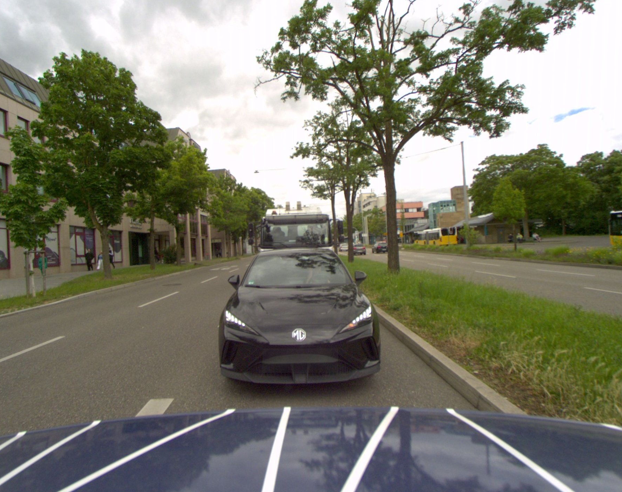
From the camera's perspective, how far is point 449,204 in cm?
7152

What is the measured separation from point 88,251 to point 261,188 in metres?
48.5

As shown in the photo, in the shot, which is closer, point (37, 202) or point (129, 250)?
point (37, 202)

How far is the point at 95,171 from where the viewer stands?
46.5 feet

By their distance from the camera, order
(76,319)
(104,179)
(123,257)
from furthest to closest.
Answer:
(123,257) > (104,179) > (76,319)

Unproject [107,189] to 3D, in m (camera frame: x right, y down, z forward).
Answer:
(-9.94, -2.72, 14.74)

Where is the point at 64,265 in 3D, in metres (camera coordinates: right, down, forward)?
(-17.78, 1.38, 21.50)

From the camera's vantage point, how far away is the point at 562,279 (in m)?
13.3

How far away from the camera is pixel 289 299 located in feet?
13.4

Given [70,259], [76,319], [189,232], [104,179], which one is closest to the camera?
[76,319]

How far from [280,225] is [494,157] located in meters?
47.8

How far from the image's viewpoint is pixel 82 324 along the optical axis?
24.0ft

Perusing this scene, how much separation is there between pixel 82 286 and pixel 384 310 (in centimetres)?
1404

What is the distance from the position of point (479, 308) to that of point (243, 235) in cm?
4948

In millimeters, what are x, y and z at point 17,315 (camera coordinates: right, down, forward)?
(-8053, 1892, 8070)

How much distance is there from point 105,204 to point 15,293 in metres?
5.40

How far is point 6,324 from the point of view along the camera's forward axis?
285 inches

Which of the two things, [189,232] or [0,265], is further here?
[189,232]

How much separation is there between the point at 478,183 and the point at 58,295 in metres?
49.7

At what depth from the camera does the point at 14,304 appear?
32.0ft

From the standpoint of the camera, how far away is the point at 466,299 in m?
6.60

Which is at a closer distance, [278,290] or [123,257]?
[278,290]

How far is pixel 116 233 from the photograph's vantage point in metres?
28.2
